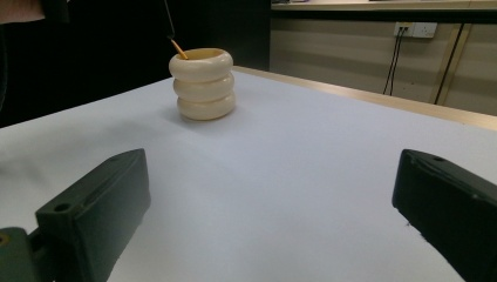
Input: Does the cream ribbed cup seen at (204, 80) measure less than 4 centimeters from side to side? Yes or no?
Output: no
